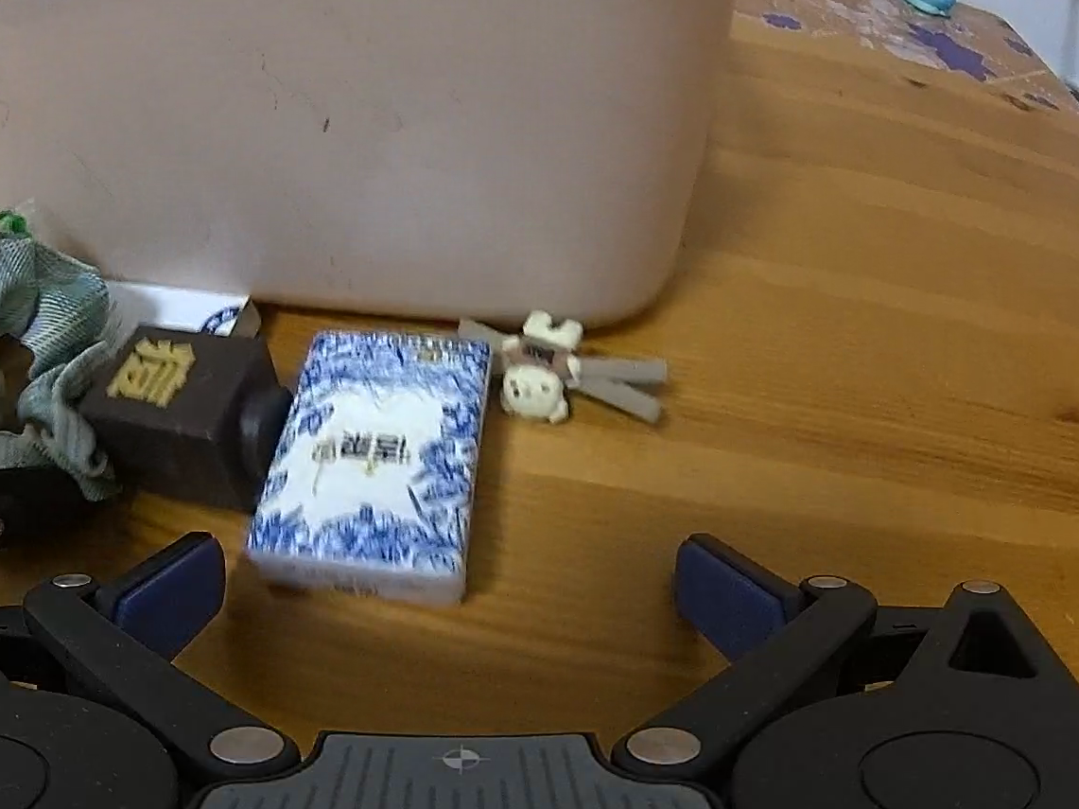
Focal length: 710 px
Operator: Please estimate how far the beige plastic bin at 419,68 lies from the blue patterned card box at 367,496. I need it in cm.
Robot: about 9.0 centimetres
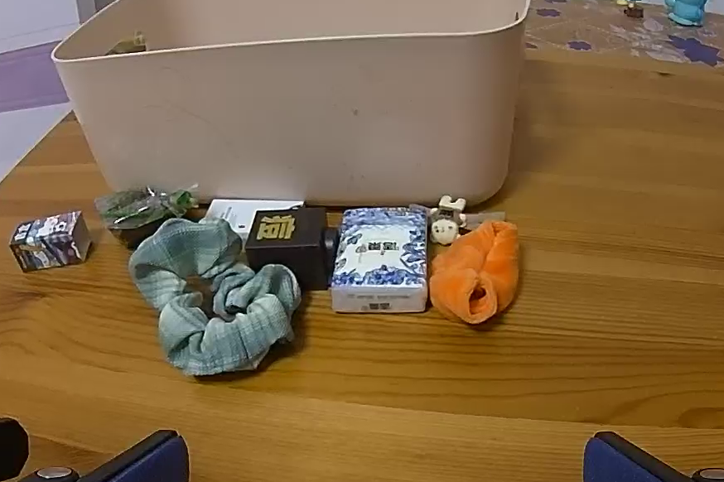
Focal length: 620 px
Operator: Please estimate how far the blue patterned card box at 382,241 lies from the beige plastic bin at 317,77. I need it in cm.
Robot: about 9.3 centimetres
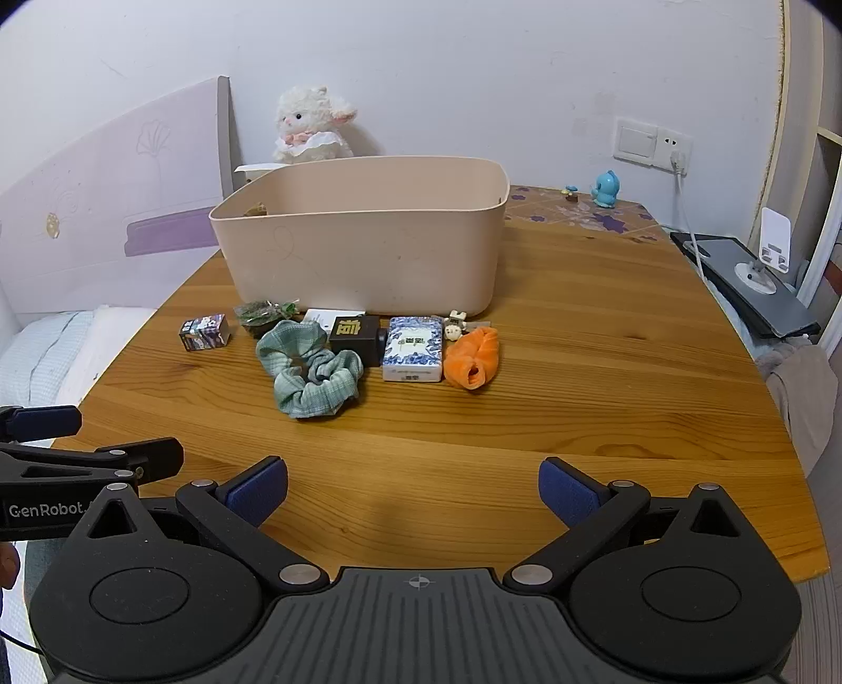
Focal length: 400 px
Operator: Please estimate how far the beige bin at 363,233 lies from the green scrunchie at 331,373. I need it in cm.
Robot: about 12.0 centimetres
